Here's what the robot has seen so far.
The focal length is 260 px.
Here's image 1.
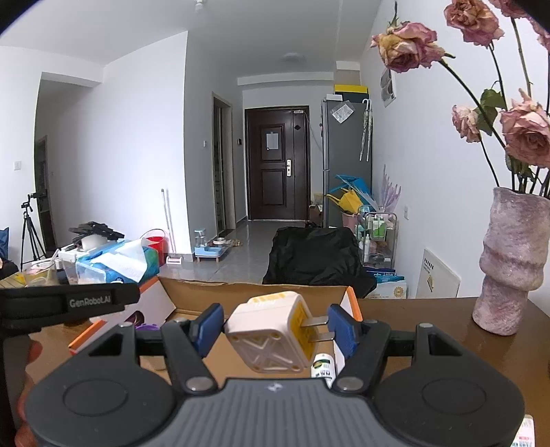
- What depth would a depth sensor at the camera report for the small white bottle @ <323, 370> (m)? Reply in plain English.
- Close to 0.27 m.
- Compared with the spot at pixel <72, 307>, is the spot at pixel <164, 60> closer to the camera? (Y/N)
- N
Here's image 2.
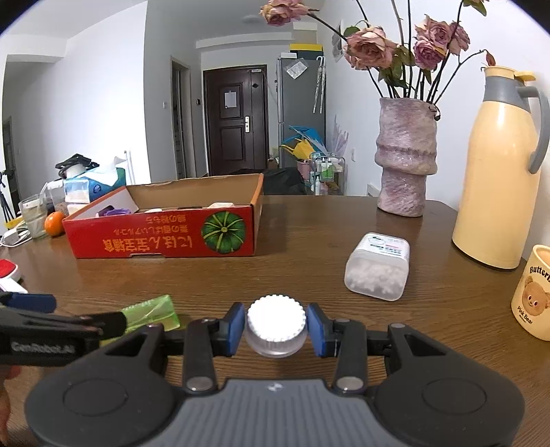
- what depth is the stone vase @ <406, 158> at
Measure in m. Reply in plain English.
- I'd say 0.43 m.
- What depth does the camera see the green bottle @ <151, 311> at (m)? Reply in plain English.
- Maybe 0.20 m.
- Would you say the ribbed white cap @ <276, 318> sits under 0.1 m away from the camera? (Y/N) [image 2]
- N
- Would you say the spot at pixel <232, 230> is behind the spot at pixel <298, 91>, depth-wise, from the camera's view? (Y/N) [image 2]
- N
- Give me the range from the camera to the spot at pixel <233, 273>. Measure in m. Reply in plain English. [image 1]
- 2.54 m.
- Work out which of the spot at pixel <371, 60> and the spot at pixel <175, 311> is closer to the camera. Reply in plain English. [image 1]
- I'd say the spot at pixel <175, 311>.
